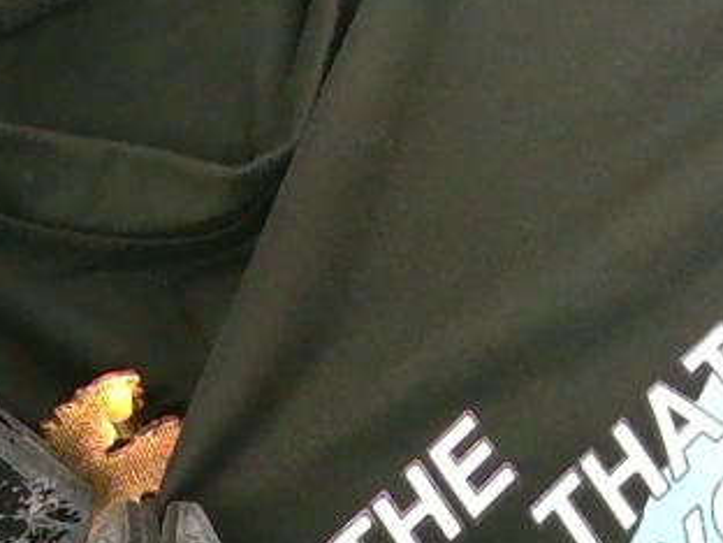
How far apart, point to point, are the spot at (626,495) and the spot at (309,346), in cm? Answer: Roughly 5.7 centimeters in a straight line.
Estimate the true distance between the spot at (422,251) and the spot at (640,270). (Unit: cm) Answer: roughly 3.5 centimeters
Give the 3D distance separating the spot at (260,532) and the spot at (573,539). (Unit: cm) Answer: approx 5.1 centimeters
